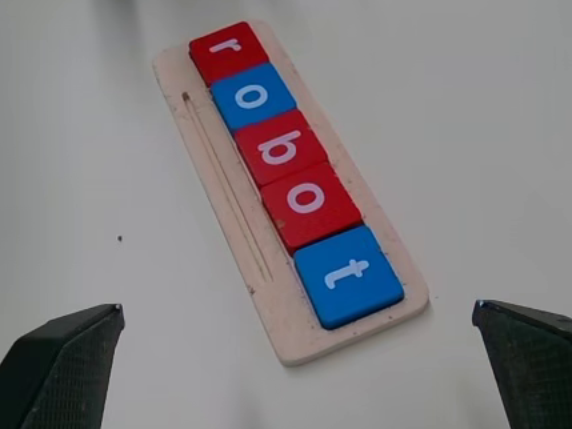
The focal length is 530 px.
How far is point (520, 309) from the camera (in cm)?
9.4
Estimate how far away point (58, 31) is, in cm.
28.1
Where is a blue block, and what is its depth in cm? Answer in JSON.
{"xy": [347, 275], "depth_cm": 17.9}
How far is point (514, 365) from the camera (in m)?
0.09
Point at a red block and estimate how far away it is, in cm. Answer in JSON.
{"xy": [308, 204], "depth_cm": 19.4}
